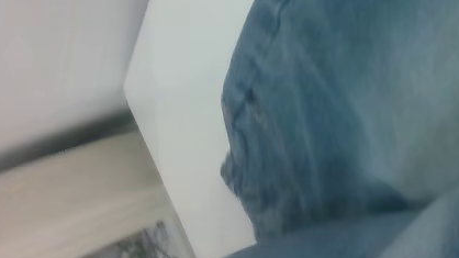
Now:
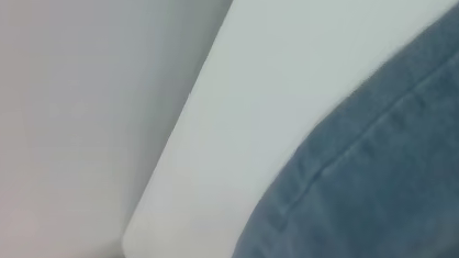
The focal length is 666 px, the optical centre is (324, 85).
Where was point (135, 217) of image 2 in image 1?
[135, 62]
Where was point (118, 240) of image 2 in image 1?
[119, 88]
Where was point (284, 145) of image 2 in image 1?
out of view
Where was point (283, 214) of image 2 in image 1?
[276, 14]
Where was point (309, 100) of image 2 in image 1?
out of view
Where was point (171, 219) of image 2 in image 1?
[169, 53]
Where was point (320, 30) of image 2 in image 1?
out of view
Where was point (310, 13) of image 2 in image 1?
out of view
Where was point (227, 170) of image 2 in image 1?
out of view
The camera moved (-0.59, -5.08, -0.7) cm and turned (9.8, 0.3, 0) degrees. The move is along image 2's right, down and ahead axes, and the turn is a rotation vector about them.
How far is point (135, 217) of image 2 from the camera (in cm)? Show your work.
Same point in image 1: (135, 62)
Lens distortion: small
Without the rotation = (135, 62) rotated by (-9.8, -0.3, 0) degrees = (130, 177)
Disparity in y = 177 - 217 = -40 px
Pixels from centre = 177 - 85 = 92 px
Depth = (focal length × move down - pixels from centre × move ahead) / disparity = (666 × (-5.08) - 92 × (-0.7)) / (-40) = (-3383.28 - (-64.4)) / (-40) = -3318.88 / (-40) = 83.0 cm
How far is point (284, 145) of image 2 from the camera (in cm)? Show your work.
Same point in image 1: out of view, so can't triangulate
Depth by eye ≈ 37.0 cm
